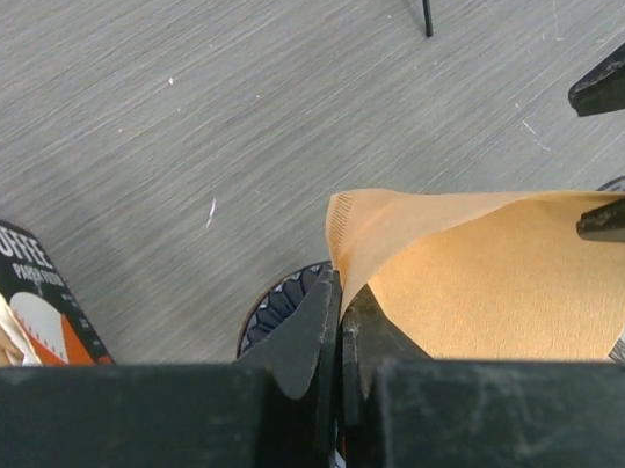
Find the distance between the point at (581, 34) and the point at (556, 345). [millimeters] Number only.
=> 476
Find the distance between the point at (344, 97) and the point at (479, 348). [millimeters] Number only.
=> 344
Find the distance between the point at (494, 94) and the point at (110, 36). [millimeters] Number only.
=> 359
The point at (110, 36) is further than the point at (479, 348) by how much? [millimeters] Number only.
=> 287
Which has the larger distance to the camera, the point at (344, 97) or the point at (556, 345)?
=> point at (344, 97)
